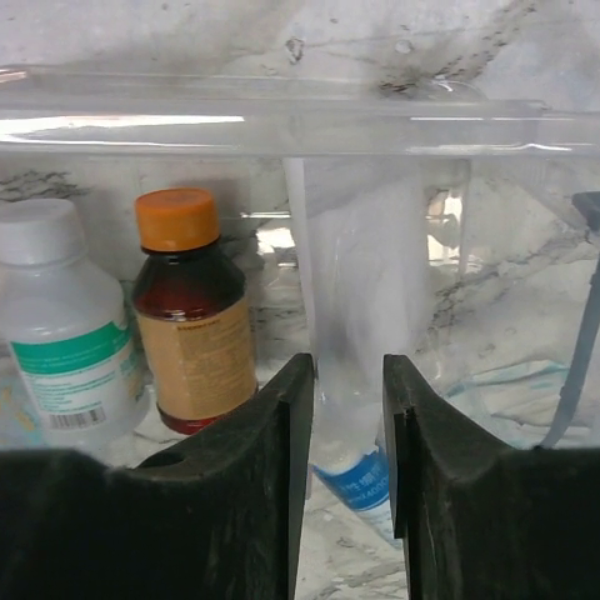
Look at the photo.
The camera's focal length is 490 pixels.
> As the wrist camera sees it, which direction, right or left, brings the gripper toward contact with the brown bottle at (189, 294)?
left
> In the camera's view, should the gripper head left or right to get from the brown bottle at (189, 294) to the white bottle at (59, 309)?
left
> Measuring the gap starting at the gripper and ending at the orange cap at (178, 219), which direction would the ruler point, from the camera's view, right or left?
left
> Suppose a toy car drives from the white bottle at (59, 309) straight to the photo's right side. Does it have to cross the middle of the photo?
yes
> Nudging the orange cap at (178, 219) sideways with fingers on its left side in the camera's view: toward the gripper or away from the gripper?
toward the gripper
